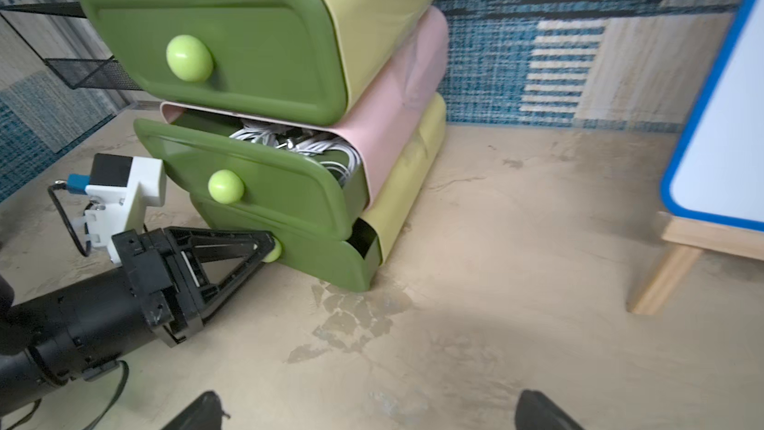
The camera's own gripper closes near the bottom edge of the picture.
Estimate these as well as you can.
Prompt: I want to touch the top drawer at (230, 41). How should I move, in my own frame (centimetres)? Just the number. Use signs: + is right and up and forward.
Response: -8.2, 10.1, 14.3

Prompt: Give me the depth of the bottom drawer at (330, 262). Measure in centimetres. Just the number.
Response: 27.0

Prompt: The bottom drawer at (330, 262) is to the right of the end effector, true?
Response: no

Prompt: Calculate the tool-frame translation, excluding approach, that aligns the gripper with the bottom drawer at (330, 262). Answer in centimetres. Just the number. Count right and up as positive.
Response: -3.6, -5.3

